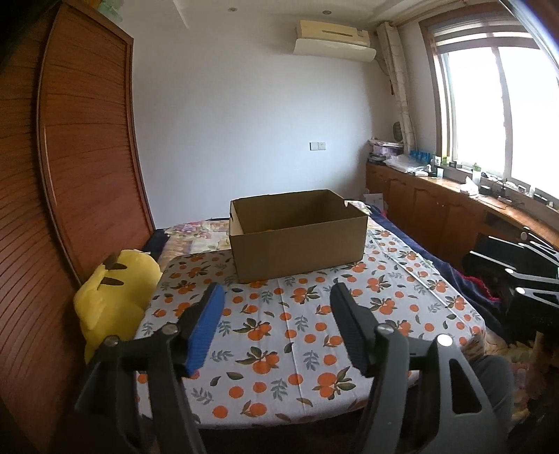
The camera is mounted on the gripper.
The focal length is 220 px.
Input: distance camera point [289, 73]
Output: 1722 mm.
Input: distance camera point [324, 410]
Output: 198 mm.
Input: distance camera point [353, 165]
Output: 2227 mm.
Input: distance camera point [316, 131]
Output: 2020 mm.
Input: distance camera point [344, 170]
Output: 2238 mm.
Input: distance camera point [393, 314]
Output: 335 mm.
